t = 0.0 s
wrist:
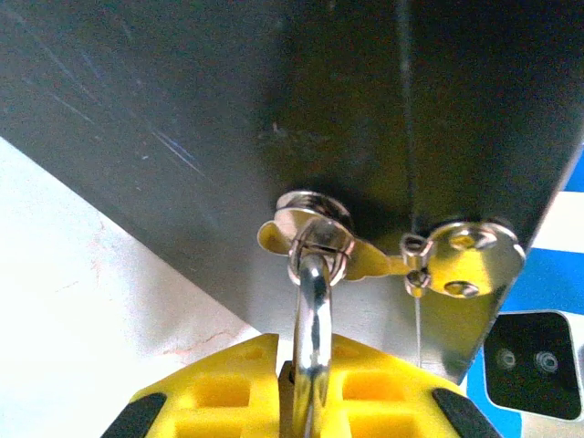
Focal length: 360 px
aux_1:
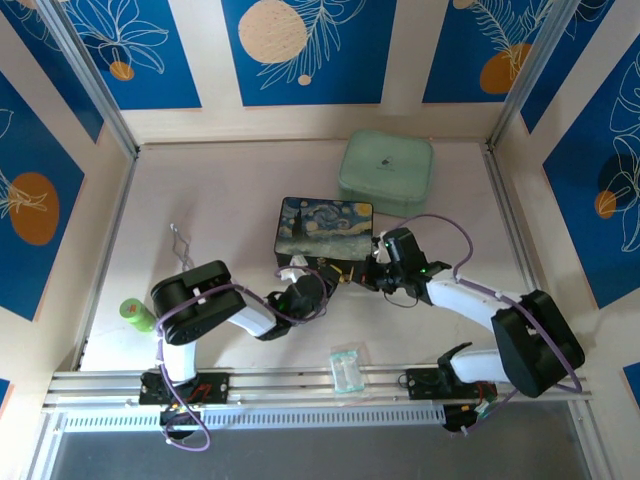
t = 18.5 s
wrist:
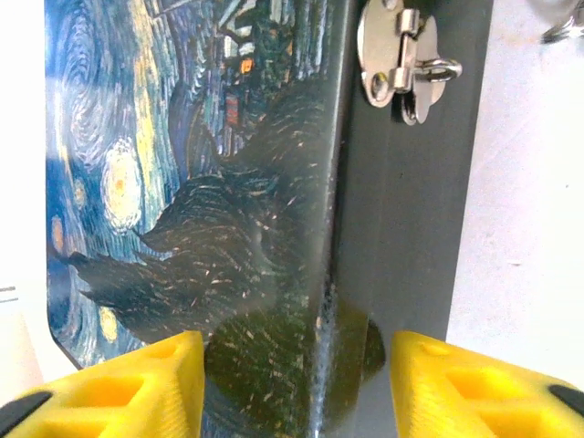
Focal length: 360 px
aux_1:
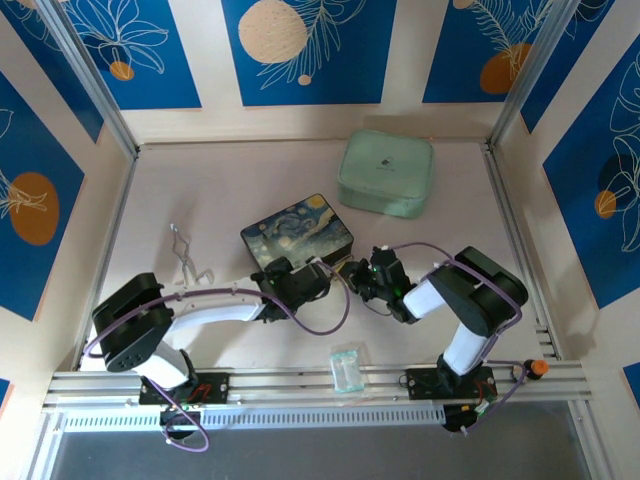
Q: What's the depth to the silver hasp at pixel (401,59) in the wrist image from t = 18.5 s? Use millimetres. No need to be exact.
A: I'd estimate 70 mm.
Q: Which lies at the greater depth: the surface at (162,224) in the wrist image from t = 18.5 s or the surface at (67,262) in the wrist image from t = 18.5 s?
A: The surface at (67,262) in the wrist image from t = 18.5 s lies farther out.
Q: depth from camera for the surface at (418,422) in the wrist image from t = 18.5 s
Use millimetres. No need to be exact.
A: Close to 72 mm.
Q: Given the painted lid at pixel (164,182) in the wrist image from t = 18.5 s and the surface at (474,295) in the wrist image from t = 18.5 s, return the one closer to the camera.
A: The painted lid at pixel (164,182) in the wrist image from t = 18.5 s sits closer.
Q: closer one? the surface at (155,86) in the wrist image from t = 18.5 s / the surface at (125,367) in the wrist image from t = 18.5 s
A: Looks like the surface at (125,367) in the wrist image from t = 18.5 s.
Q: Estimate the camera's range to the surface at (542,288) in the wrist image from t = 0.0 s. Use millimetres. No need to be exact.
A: It's 560 mm away.
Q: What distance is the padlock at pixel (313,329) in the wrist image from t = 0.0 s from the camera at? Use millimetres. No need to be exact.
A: The depth is 59 mm.
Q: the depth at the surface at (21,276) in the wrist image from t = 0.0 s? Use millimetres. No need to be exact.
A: 69 mm, roughly.
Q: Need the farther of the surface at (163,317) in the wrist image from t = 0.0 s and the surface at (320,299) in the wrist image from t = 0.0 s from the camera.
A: It's the surface at (163,317) in the wrist image from t = 0.0 s.
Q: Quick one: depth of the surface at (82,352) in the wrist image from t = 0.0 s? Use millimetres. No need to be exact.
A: It's 82 mm away.
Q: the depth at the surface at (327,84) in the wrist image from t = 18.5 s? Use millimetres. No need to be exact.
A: 63 mm from the camera.
